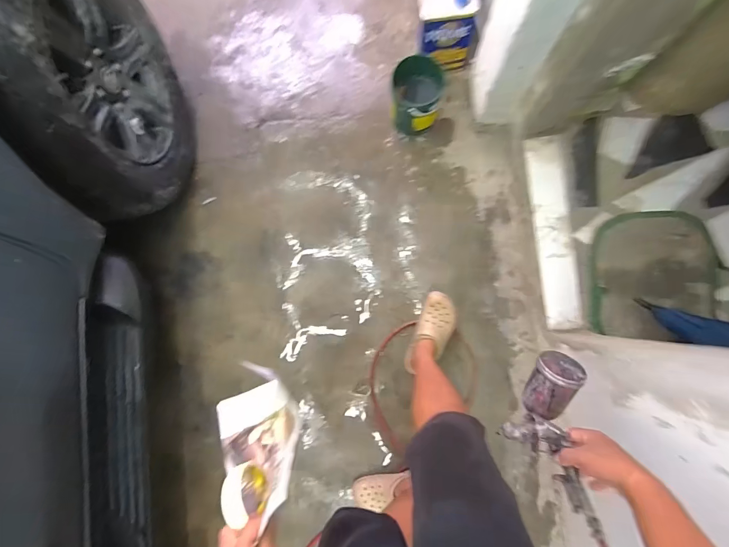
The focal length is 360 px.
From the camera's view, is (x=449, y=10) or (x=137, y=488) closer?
(x=137, y=488)

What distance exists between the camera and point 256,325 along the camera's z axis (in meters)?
1.35

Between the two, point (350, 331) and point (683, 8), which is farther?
point (350, 331)

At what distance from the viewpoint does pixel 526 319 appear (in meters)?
1.24

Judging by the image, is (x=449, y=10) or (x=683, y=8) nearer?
(x=683, y=8)

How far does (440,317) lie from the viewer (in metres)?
1.17

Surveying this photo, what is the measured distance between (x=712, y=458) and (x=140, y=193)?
4.570ft

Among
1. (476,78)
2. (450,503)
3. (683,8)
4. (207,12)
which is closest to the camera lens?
(450,503)

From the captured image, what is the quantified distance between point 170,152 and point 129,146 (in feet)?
0.67

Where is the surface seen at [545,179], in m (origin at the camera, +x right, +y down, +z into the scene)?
(0.579, -0.303, 1.163)

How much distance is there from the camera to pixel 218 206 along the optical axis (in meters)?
1.35

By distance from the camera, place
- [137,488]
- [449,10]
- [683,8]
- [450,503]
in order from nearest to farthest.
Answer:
[450,503], [683,8], [137,488], [449,10]

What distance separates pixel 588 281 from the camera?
1.12 metres

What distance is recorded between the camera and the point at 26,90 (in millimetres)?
762

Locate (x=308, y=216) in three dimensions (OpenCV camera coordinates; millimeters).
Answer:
(-216, -220, 1403)

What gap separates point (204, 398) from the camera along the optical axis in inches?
52.48

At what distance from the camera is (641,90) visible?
3.598ft

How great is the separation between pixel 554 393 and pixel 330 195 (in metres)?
1.03

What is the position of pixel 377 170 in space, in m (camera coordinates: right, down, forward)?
(0.049, -0.386, 1.361)

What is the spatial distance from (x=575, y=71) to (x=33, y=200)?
1.23 metres

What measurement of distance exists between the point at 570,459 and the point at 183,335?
48.86 inches

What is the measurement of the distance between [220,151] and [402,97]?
730 mm

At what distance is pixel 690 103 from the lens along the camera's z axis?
1032 mm
